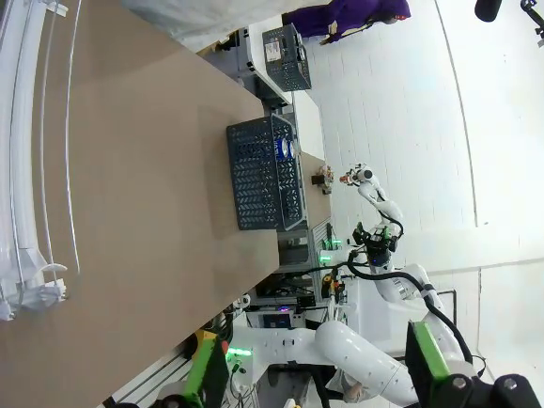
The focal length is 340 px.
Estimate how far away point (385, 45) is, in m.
3.832
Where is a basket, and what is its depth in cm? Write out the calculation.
Location: (266, 182)
Endpoints: (257, 118), (272, 228)
Size in the image = √((272 - 257)² + (228 - 118)²) = 111 px
Physical size ≈ 28.2 cm
Distance from the camera = focal length × physical size / size in the image = 340 × 28.2 / 111 = 86.4 cm
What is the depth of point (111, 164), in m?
0.426
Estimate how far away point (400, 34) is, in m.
3.765
